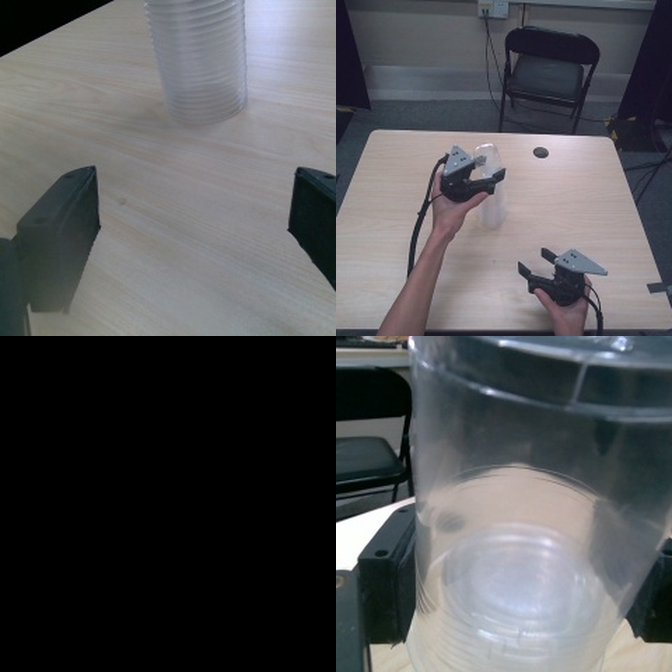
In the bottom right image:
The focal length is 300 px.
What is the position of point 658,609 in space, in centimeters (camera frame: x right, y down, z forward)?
(3.8, 2.6, 7.8)

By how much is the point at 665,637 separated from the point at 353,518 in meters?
0.398

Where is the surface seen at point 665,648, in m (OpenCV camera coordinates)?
(0.150, 0.136, 0.294)

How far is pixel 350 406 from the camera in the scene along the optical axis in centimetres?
83.1

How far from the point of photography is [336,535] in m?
0.360

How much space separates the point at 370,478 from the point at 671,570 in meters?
1.025

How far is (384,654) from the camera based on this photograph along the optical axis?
0.246 m

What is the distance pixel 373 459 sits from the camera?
1036 mm

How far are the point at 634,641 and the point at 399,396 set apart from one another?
86.3cm

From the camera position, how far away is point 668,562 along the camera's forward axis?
74mm

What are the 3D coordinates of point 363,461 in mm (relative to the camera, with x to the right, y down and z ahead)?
(-491, -149, 1019)

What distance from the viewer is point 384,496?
1448 mm

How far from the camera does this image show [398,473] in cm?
103.3

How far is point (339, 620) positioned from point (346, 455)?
44.49 inches

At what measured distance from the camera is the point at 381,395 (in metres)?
0.850

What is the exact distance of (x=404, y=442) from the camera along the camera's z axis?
1.056 m
